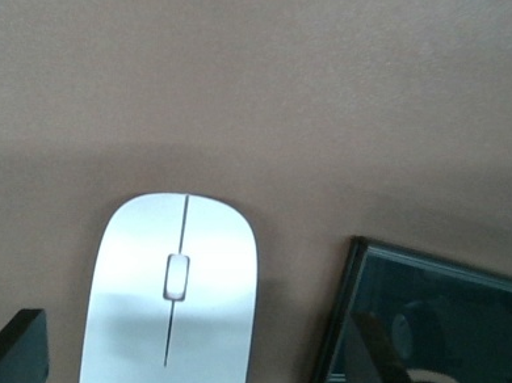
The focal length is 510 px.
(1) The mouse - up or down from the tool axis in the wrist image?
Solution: up
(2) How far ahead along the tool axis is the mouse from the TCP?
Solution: 0.7 centimetres
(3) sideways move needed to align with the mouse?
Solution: 0.8 centimetres to the left
